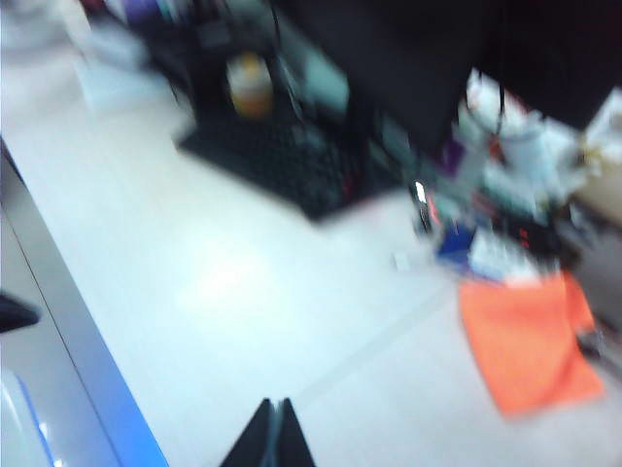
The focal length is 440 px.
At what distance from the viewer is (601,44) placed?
58.2 centimetres

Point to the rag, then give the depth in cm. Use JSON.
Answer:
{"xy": [530, 341], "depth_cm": 63.0}

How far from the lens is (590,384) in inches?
24.08

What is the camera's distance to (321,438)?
55.8cm

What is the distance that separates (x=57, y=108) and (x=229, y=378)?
0.724 m

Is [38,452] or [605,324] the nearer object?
[38,452]

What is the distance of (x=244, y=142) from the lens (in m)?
0.854

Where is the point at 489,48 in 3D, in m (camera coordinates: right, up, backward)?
(0.275, 0.293, -0.709)

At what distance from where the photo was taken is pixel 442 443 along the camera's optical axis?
564mm

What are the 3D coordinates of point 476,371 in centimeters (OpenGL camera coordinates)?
(22.7, -19.7, -63.0)

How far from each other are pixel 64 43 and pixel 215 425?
103.7cm

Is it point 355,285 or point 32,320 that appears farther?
point 355,285

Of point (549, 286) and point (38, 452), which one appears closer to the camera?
point (38, 452)

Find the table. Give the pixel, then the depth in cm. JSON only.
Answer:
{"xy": [244, 293], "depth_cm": 68.7}

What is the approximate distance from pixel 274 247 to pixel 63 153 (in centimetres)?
46.9

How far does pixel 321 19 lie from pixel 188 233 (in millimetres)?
400

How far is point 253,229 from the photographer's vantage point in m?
0.771

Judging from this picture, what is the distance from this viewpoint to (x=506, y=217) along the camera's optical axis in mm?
740

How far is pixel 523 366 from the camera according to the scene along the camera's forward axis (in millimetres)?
610
